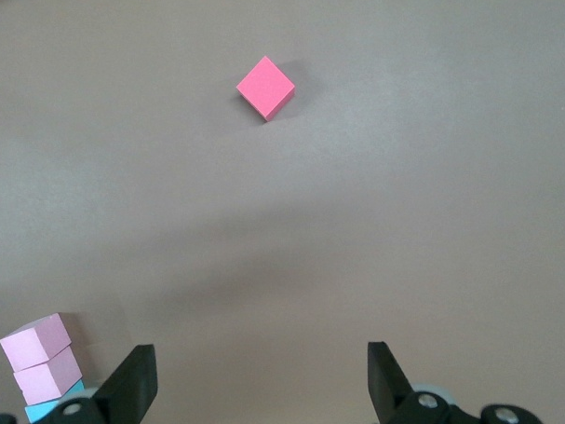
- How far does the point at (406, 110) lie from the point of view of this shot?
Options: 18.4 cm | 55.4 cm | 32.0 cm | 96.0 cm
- 55.4 cm
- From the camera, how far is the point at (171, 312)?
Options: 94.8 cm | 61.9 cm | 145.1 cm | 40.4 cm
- 61.9 cm
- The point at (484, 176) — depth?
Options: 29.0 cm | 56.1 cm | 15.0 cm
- 56.1 cm
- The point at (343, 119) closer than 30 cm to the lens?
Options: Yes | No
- No
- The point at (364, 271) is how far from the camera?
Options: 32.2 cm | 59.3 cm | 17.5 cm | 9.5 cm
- 59.3 cm
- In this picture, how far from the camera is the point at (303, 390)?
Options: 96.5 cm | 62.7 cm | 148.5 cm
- 62.7 cm
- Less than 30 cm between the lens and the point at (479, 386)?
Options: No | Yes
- No
